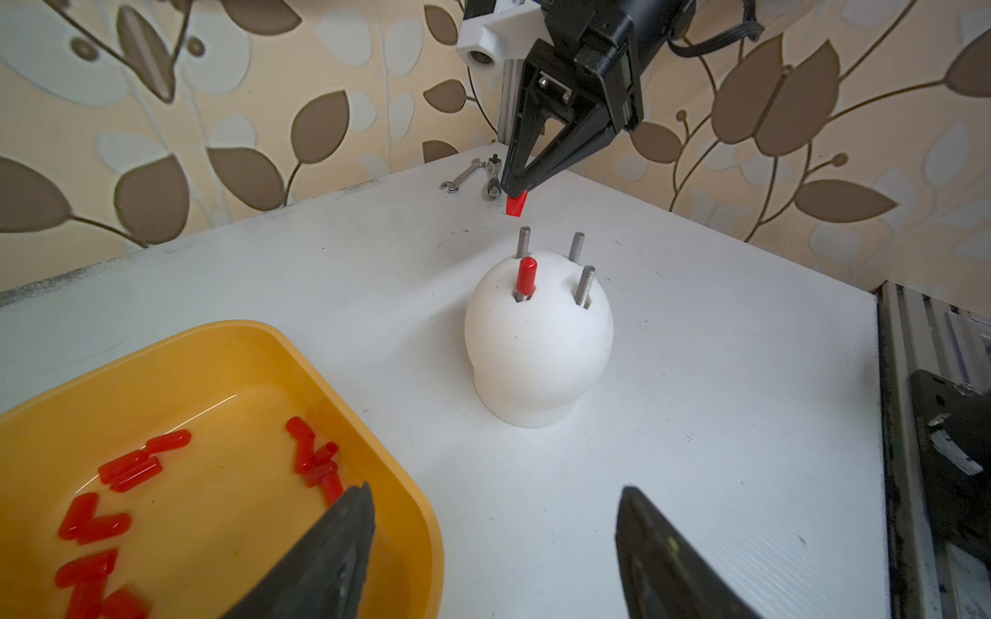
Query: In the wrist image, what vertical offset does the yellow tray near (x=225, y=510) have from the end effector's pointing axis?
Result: 121 mm down in the wrist view.
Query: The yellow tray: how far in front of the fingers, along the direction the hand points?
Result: 81 mm along the approach axis.
